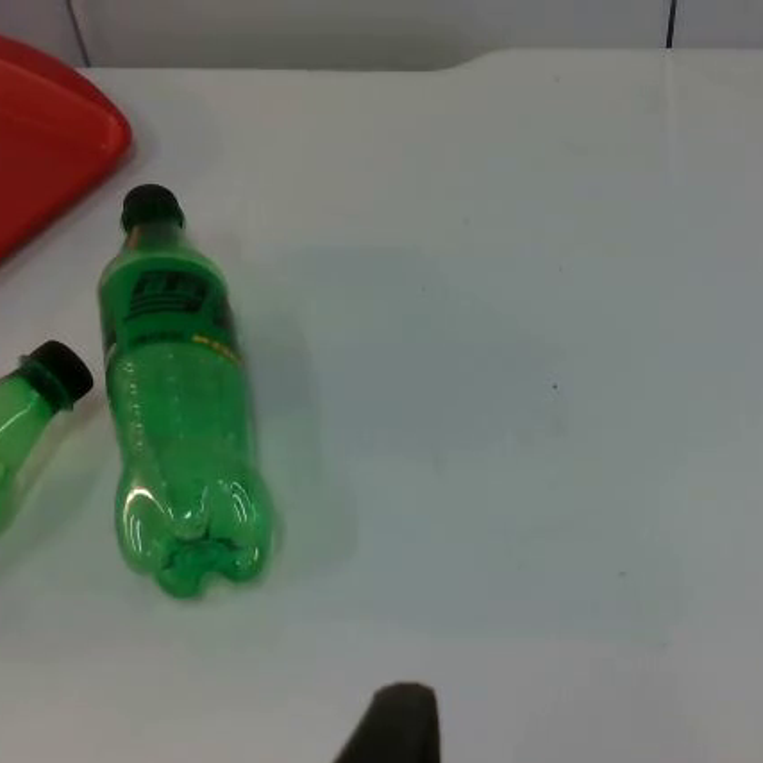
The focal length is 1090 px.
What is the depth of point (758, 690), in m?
0.424
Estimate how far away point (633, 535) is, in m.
0.472
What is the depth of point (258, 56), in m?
0.742
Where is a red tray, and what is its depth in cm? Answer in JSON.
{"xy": [16, 134], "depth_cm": 66.6}
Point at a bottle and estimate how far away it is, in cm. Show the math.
Location: (192, 504)
Edge pixels: (108, 395), (247, 385)
Size in the image = sqrt((247 - 108)^2 + (395 - 385)^2) = 139 px
True size ≈ 5.7 cm
Depth = focal length * true size / size in the image = 1090 * 5.7 / 139 = 44.7 cm
